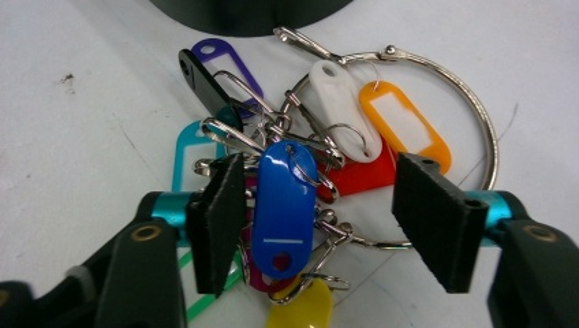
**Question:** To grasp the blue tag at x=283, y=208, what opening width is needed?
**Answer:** 20 millimeters.

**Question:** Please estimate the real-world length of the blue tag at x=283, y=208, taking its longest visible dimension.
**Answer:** 48 millimeters.

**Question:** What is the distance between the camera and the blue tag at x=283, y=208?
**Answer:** 98 millimeters.

